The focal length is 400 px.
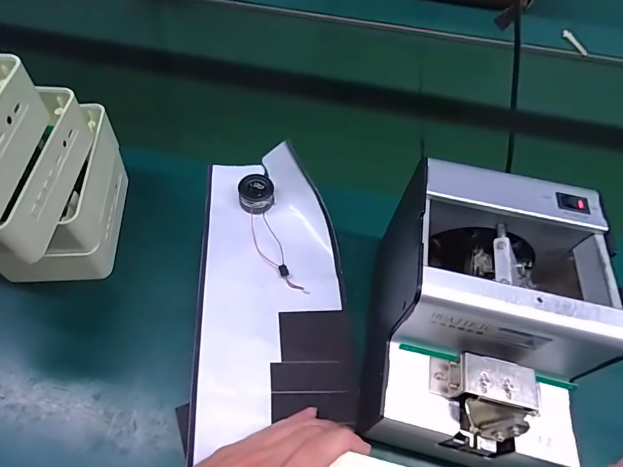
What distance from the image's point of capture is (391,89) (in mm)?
631

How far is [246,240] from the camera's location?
0.415 m

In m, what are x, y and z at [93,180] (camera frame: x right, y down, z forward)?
(-0.192, -0.046, 0.337)

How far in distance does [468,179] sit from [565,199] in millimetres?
63

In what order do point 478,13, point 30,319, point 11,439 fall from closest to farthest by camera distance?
1. point 11,439
2. point 30,319
3. point 478,13

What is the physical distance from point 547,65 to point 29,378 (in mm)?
847

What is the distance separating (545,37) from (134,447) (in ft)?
2.781

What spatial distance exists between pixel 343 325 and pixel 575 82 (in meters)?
0.644

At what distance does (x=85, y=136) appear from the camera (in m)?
0.333

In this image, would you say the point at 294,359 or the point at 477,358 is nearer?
the point at 477,358

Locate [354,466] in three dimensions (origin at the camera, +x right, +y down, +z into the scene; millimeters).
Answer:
(28, 155, 273)

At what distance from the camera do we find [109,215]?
37.9cm

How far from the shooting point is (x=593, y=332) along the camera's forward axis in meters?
0.252

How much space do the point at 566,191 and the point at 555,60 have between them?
0.531 meters

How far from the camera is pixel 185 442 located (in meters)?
0.310

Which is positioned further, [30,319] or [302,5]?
[302,5]

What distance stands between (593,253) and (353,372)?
194 mm

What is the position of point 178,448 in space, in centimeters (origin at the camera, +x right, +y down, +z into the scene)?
(-10.5, 16.9, 30.9)

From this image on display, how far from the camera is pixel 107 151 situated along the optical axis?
0.374 metres

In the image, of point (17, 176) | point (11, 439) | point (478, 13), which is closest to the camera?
point (17, 176)

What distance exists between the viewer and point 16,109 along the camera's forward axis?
0.836 feet

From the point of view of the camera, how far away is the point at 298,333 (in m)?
0.370

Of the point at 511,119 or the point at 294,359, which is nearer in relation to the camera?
the point at 294,359
